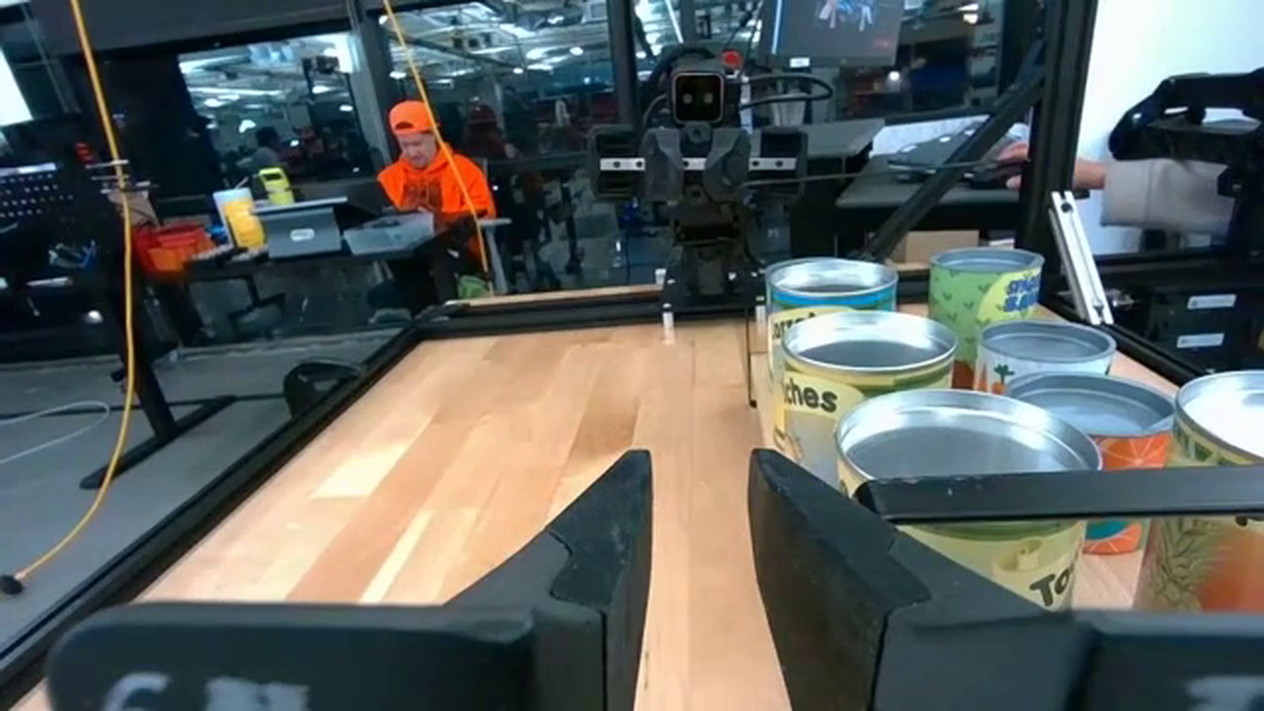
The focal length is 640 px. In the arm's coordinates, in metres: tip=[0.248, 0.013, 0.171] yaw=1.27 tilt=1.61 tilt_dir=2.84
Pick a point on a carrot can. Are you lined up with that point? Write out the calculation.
Carrot can: pixel (1120, 411)
Where the gripper would land if lowered vertically: below the picture
Gap right in the picture ≈ 0.196 m
Gap up in the picture ≈ 0.162 m
Picture right, in the arm's axes = (cos(yaw), sin(yaw)) = (cos(1.27), sin(1.27)) = (0.296, 0.955)
Picture up, in the arm's axes = (-sin(yaw), cos(yaw)) = (-0.955, 0.296)
Move = gap right × picture right + gap up × picture up = 0.196 × (0.296, 0.955) + 0.162 × (-0.955, 0.296) = (-0.097, 0.235) m
Target = tip + move = (0.248, 0.013) + (-0.097, 0.235) = (0.151, 0.248) m
Distance to move = √((-0.097)² + 0.235²) = 0.254 m
Lined up (within 0.02 m)? 0.254 ≥ 0.02, so no
